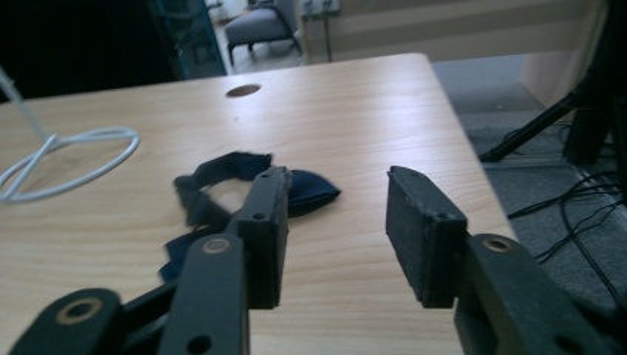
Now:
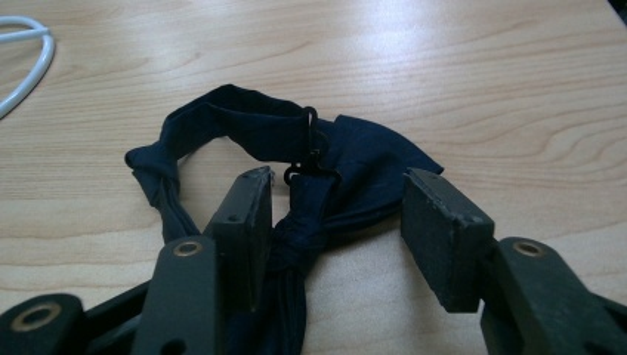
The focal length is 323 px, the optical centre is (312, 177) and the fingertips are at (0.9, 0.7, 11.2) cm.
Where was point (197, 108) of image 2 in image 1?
[216, 165]
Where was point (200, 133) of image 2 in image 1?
[218, 175]
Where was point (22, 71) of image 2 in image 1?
[115, 155]
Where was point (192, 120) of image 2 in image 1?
[214, 168]
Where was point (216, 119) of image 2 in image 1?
[227, 171]
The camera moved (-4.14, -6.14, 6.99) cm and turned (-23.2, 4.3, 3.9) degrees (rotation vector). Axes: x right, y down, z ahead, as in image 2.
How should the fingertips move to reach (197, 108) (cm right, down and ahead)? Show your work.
Match in image 1: (216, 165)
Lens distortion: small
With the camera's turn undone = (216, 165) rotated by (23.2, -4.3, -3.9) degrees = (172, 31)
Shift in y = 31 - 108 = -77 px
Pixels from centre = 31 - 177 = -146 px
Depth = (focal length * move down - pixels from centre * move ahead) / shift = (323 * (-6.14) - (-146) * 6.99) / (-77) = (-1983.22 - (-1020.54)) / (-77) = -962.68 / (-77) = 12.5 cm
Right of the camera = (x - centre x) * depth / focal length = (197 - 312) * 12.5 / 323 = -4.5 cm
Down from the camera = (y - centre y) * depth / focal length = (108 - 177) * 12.5 / 323 = -2.7 cm
Offset = (right, down, depth) - fingertips = (-4.5, -2.7, 12.5) - (0.9, 0.7, 11.2) = (-5.4, -3.4, 1.3) cm
Between the fingers? no
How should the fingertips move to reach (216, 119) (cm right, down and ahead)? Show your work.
Match in image 1: (227, 171)
Lens distortion: small
With the camera's turn undone = (227, 171) rotated by (23.2, -4.3, -3.9) degrees = (186, 37)
Shift in y = 37 - 119 = -82 px
Pixels from centre = 37 - 177 = -140 px
Depth = (focal length * move down - pixels from centre * move ahead) / shift = (323 * (-6.14) - (-140) * 6.99) / (-82) = (-1983.22 - (-978.6)) / (-82) = -1004.62 / (-82) = 12.3 cm
Right of the camera = (x - centre x) * depth / focal length = (216 - 312) * 12.3 / 323 = -3.7 cm
Down from the camera = (y - centre y) * depth / focal length = (119 - 177) * 12.3 / 323 = -2.2 cm
Offset = (right, down, depth) - fingertips = (-3.7, -2.2, 12.3) - (0.9, 0.7, 11.2) = (-4.6, -2.9, 1.1) cm
Between the fingers? no
